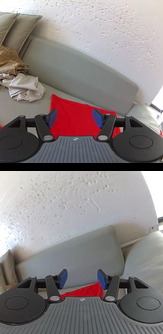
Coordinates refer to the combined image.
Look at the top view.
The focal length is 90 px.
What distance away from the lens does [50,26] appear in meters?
0.610

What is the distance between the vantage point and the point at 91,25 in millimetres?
588

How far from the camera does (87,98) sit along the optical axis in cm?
58.3

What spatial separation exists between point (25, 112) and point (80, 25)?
0.643 m

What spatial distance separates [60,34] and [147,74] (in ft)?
2.538

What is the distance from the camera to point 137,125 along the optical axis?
7.0 centimetres

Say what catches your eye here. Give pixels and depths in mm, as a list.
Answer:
- red garment [75, 118]: 410 mm

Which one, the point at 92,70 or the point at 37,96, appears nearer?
the point at 37,96

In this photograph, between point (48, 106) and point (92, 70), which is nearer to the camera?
point (48, 106)

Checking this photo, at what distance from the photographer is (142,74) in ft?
2.193

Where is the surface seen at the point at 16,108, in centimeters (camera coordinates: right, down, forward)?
(-25.8, 10.5, 29.5)

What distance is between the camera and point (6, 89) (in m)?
0.343

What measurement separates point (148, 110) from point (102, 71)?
1.857 ft

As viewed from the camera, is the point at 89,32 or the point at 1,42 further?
the point at 89,32

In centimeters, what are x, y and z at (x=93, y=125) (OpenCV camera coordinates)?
(6.1, 21.1, 41.3)

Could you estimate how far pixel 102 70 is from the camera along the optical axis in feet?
1.945

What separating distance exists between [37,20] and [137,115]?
100.3 centimetres

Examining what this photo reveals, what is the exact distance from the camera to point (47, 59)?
1.876 feet
